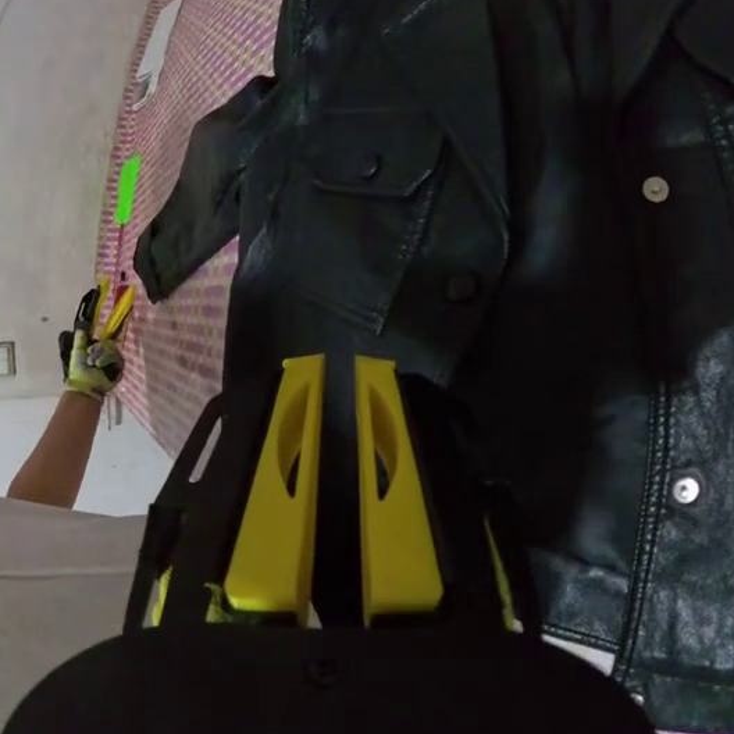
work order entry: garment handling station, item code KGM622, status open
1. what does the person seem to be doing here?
they seem to be handling a black jacket with grippers, maybe to fold or arrange it.
2. is the camera less than 20 cm away from point <245, 430>
Return a boolean.
True
3. Need depth of the black leather jacket at <651, 237> from the camera. Use cm. Reply in plain English.
That's 12.6 cm.
4. In the actual world, the black leather jacket at <651, 237> is how far from point <483, 277> (cm)? Reply in plain English.
7.9 cm or so.
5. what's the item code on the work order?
KGM622
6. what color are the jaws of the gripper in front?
yellow
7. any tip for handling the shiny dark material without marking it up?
grip gently, don't drag or scrape it
8. From the camera's point of view, is point <483, 277> more than 9.6 cm away? Return a boolean.
True
